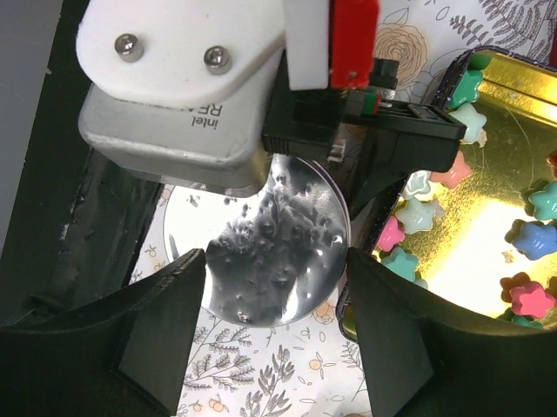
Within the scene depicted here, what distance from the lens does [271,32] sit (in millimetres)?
69

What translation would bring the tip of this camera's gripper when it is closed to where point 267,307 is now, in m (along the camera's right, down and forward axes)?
(-0.004, 0.024, 0.005)

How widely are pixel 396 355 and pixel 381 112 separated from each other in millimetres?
80

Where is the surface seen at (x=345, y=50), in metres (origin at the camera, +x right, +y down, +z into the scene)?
(0.010, -0.025, 0.053)

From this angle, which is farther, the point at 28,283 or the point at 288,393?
the point at 28,283

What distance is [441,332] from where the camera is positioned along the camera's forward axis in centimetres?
6.4

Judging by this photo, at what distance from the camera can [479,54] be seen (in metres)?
0.163

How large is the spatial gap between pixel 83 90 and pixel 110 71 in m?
0.232

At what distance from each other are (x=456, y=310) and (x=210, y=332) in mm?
236

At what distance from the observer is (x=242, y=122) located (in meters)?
0.069

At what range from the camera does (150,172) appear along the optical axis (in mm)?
82

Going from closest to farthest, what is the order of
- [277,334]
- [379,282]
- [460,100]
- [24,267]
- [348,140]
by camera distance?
[379,282], [460,100], [348,140], [277,334], [24,267]

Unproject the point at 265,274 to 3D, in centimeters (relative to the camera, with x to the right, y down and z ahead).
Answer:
(-0.6, 2.7, 15.2)

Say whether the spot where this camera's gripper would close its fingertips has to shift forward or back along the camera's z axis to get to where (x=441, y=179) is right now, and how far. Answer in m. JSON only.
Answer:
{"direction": "forward", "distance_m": 0.059}

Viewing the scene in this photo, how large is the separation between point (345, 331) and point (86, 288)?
235mm

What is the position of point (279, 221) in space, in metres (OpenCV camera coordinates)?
(0.000, 0.004, 0.147)

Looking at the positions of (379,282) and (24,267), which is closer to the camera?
(379,282)

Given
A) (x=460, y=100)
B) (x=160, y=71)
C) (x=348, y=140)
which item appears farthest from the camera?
(x=348, y=140)

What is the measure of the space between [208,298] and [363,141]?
0.435 ft

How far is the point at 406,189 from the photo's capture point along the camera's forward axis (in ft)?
0.693

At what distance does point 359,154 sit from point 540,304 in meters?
0.144

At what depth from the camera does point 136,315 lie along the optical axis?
7.9cm

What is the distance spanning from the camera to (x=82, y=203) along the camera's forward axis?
0.931 feet

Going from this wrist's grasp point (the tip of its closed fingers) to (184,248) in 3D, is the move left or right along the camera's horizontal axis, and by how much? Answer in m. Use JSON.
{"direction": "left", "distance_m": 0.042}

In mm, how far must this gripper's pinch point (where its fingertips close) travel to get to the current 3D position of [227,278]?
25

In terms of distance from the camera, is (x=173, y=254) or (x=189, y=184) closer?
(x=189, y=184)

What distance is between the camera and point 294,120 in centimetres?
7.1
